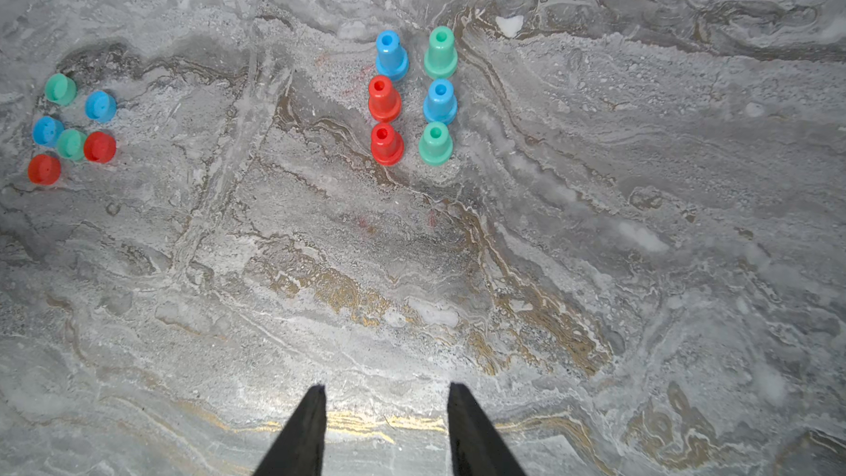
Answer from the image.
Left/right offset of the round red plastic cap at (99, 147) with respect to the end effector in cm? Format: JSON Count right as positive.

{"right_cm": -26.3}

What distance is the green cap at (437, 145) from the robot's fingertips in cm? Format: JSON

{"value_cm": 16.1}

Check whether the blue cap at (392, 62) sits less than 50 centimeters away from the jaw tips. Format: JSON

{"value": true}

I want to point straight at the round red plastic cap at (99, 147). In my camera view, up or down? Format: JSON

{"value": "up"}

Along the gripper's forward direction, how far do the fingertips have left to the round red plastic cap at (99, 147) in cm? Format: JSON

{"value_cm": 21.9}

